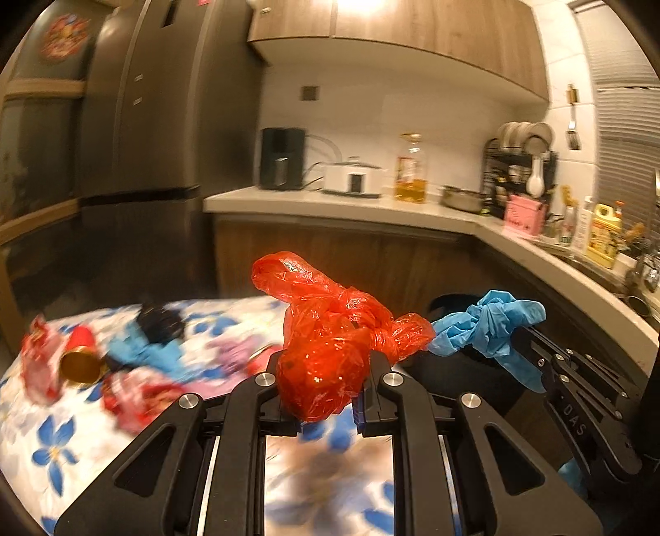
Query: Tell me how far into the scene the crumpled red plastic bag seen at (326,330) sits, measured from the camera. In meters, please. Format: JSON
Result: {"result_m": 0.10}
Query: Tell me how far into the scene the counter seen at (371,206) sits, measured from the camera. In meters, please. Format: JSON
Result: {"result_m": 0.81}
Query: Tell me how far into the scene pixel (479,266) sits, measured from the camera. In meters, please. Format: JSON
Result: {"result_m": 0.79}
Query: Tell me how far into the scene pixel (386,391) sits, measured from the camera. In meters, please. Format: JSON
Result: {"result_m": 0.08}
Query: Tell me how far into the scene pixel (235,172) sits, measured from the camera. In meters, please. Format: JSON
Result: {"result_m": 1.04}
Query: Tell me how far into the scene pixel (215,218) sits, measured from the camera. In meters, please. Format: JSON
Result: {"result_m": 0.85}
